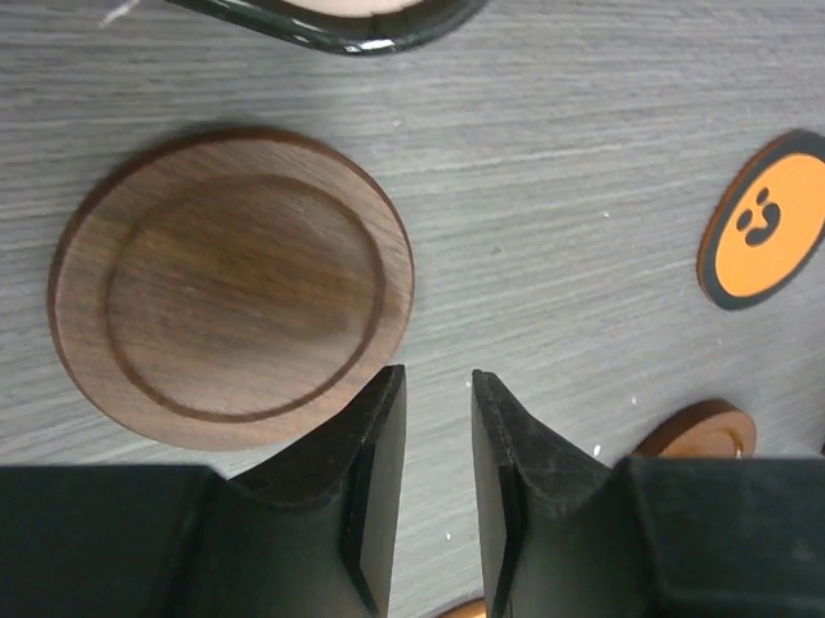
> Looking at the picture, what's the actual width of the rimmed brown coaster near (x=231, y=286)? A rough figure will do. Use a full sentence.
From the image, the width of the rimmed brown coaster near (x=231, y=286) is estimated at 9 centimetres.
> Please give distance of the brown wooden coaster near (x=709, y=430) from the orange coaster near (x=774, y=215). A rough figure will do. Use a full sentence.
The orange coaster near (x=774, y=215) lies at a distance from the brown wooden coaster near (x=709, y=430) of about 11 centimetres.
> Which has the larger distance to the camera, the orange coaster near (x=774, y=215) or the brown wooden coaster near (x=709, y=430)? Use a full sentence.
Between the orange coaster near (x=774, y=215) and the brown wooden coaster near (x=709, y=430), the one lying at greater depth is the brown wooden coaster.
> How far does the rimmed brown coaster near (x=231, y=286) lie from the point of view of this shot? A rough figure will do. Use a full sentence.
From the lens, the rimmed brown coaster near (x=231, y=286) is about 14 centimetres away.
